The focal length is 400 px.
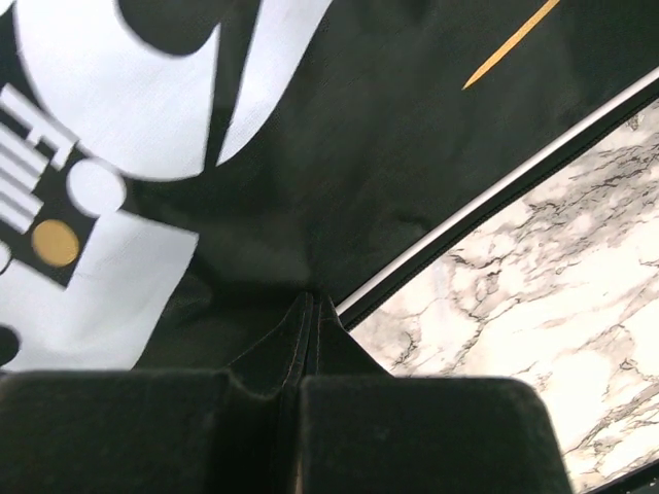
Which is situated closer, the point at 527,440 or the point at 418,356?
the point at 527,440

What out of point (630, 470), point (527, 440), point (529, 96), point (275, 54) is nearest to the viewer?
point (527, 440)

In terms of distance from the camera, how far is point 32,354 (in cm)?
13.6

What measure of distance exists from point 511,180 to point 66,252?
16.2cm

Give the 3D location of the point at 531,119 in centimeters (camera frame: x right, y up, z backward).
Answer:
(7.4, 4.9, -14.9)

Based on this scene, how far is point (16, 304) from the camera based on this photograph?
0.13m

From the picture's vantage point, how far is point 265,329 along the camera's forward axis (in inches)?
6.27

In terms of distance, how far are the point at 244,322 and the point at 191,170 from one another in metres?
0.06

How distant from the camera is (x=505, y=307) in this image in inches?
7.60

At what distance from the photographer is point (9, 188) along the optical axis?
0.381 feet

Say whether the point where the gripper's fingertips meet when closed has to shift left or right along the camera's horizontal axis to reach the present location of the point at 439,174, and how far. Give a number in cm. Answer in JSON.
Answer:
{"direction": "right", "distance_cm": 4.6}

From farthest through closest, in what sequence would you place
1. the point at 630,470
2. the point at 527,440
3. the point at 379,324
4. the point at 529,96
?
the point at 630,470, the point at 379,324, the point at 529,96, the point at 527,440

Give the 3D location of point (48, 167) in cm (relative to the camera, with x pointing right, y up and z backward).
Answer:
(-8.3, 2.5, -11.6)

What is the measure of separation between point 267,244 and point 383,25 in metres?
0.08

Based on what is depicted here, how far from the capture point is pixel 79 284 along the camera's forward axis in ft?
0.43

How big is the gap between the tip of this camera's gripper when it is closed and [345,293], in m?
0.02

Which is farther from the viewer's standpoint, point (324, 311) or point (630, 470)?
point (630, 470)

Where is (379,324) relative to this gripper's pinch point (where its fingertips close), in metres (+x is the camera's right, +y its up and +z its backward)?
(0.027, -0.013, -0.029)

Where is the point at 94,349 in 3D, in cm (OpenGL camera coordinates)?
(-8.5, -3.5, -14.2)

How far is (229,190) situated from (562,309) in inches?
6.90

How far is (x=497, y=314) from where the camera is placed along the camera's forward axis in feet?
0.64

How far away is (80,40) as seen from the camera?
10.6 cm

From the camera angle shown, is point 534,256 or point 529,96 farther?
point 534,256

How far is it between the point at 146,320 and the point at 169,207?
0.04 meters

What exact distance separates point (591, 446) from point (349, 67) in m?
0.29

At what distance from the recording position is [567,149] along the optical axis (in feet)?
0.53

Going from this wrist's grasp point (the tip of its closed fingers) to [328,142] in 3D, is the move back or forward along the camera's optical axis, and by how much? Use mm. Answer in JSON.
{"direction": "back", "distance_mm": 19}
